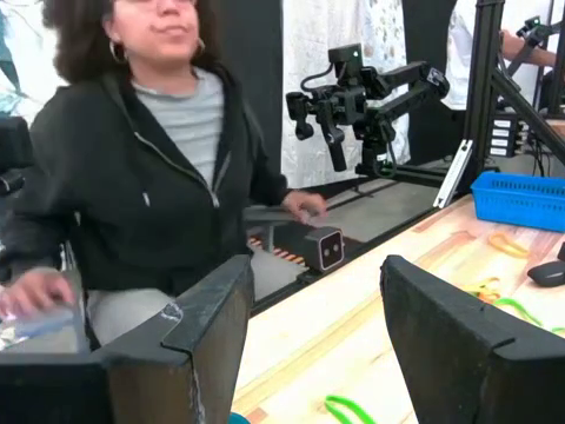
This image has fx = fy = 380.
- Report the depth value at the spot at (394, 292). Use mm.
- 94 millimeters
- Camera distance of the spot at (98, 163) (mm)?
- 568 millimeters
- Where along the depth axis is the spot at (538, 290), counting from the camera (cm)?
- 43.1 centimeters
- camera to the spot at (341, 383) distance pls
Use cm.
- 32.8 centimeters
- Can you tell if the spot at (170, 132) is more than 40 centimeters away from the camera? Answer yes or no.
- Yes
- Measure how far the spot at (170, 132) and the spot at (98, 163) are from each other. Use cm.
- 11.8 centimeters
